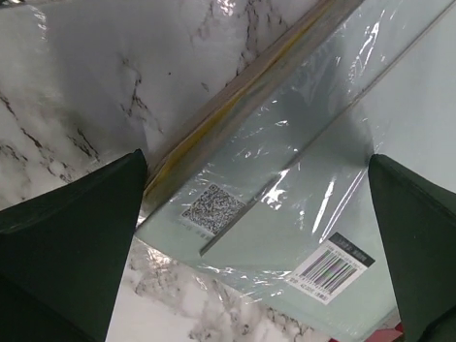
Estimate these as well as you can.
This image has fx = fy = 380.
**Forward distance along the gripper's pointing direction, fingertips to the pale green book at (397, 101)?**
1.6 cm

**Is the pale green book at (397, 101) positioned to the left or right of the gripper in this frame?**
Right

